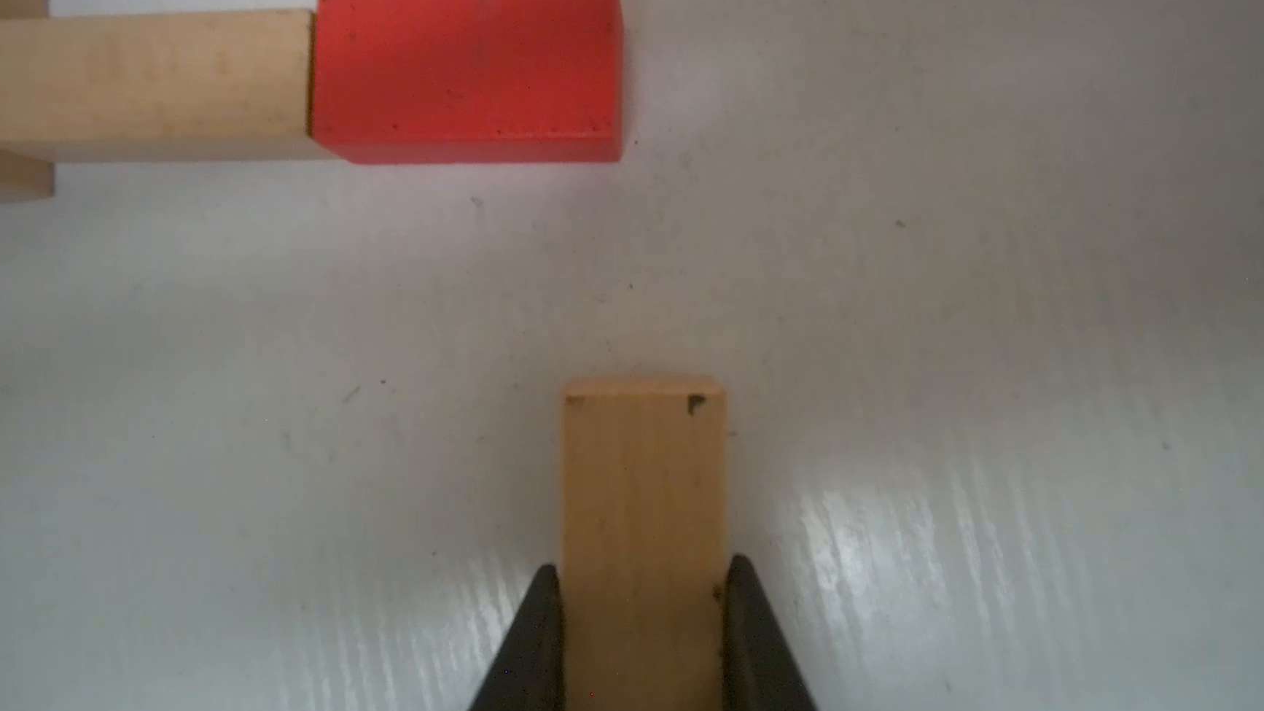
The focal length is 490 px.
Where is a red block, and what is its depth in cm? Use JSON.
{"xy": [460, 74], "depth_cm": 9.5}
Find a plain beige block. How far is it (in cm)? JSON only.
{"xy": [139, 86], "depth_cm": 10.5}
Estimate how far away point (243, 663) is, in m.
0.11
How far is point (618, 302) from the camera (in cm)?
10.5
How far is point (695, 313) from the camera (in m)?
0.10
